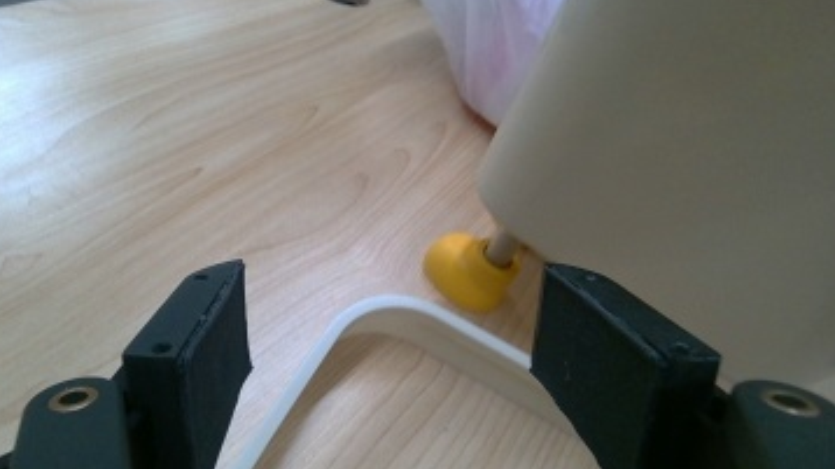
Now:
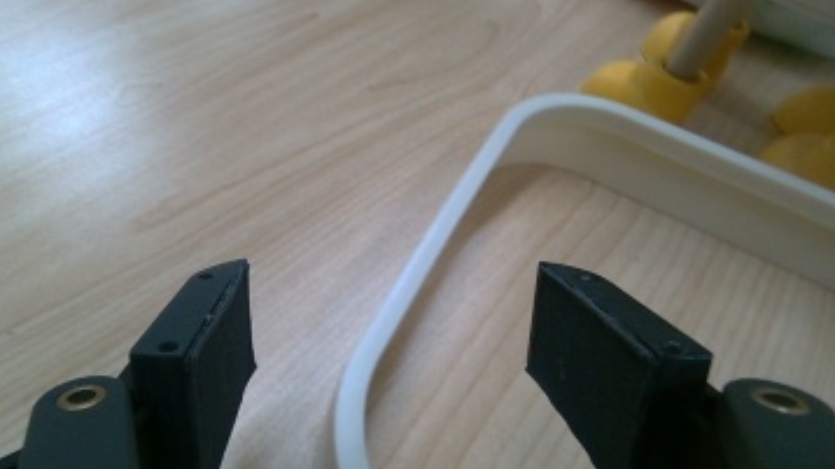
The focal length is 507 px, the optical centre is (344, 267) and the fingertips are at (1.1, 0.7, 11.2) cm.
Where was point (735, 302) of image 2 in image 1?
[520, 467]
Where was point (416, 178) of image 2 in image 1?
[265, 354]
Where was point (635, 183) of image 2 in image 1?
[453, 357]
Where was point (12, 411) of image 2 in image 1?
out of view
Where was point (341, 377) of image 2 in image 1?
out of view
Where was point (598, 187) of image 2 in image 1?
[426, 356]
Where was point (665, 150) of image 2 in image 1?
[468, 343]
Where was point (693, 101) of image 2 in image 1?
[504, 286]
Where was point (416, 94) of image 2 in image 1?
[280, 260]
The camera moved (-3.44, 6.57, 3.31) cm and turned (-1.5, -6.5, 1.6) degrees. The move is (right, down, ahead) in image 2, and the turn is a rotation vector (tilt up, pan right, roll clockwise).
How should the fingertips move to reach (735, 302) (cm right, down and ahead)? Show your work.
Same point in image 1: (520, 467)
Lens distortion: small
Corrected for the turn = (520, 467) rotated by (1.5, 6.5, -1.6) degrees = (591, 455)
Parallax in y = 455 - 302 = 153 px
Pixels from centre = 455 - 267 = 188 px
Depth = (focal length * move down - pixels from centre * move ahead) / parallax = (507 * 6.57 - 188 * 3.31) / 153 = (3330.99 - 622.28) / 153 = 2708.71 / 153 = 17.7 cm
Right of the camera ≈ 13.8 cm
Down from the camera ≈ 1.2 cm
Offset = (right, down, depth) - fingertips = (13.8, 1.2, 17.7) - (1.1, 0.7, 11.2) = (12.7, 0.5, 6.5) cm
If I closed now, would that point be between the fingertips? no
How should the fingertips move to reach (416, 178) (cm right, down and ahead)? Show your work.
Same point in image 1: (265, 354)
Lens distortion: small
Corrected for the turn = (265, 354) rotated by (1.5, 6.5, -1.6) degrees = (326, 341)
Parallax in y = 341 - 178 = 163 px
Pixels from centre = 341 - 267 = 74 px
Depth = (focal length * move down - pixels from centre * move ahead) / parallax = (507 * 6.57 - 74 * 3.31) / 163 = (3330.99 - 244.94) / 163 = 3086.05 / 163 = 18.9 cm
Right of the camera = (x - centre x) * depth / focal length = (416 - 344) * 18.9 / 507 = 2.7 cm
Down from the camera = (y - centre y) * depth / focal length = (178 - 267) * 18.9 / 507 = -3.3 cm
Offset = (right, down, depth) - fingertips = (2.7, -3.3, 18.9) - (1.1, 0.7, 11.2) = (1.6, -4.0, 7.7) cm
If I closed now, would that point be between the fingertips? no
